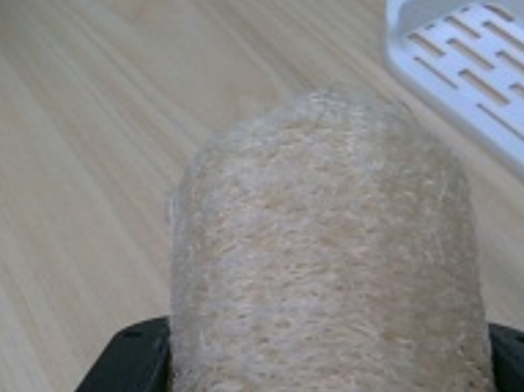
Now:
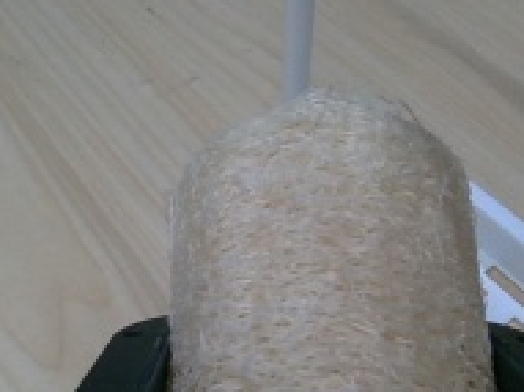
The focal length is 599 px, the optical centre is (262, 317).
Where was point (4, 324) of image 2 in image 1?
[190, 110]
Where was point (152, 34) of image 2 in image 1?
out of view
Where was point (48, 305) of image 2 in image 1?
[225, 98]
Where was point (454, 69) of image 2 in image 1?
out of view
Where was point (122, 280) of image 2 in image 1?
[285, 83]
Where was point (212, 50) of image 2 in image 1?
out of view
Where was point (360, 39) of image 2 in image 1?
out of view
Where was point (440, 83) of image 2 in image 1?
out of view
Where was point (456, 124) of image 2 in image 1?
out of view
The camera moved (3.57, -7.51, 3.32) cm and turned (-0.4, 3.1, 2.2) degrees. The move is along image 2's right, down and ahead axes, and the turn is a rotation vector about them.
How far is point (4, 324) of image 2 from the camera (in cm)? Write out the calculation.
Same point in image 1: (190, 110)
Lens distortion: small
Corrected for the turn = (190, 110) rotated by (0.4, -3.1, -2.2) degrees = (149, 107)
Disparity in y = 107 - 324 = -217 px
Pixels from centre = 107 - 317 = -210 px
Depth = (focal length * move down - pixels from centre * move ahead) / disparity = (599 * (-7.51) - (-210) * 3.32) / (-217) = (-4498.49 - (-697.2)) / (-217) = -3801.29 / (-217) = 17.5 cm
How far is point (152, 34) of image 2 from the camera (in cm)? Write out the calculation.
Same point in image 1: out of view, so can't triangulate
Depth by eye ≈ 24.1 cm
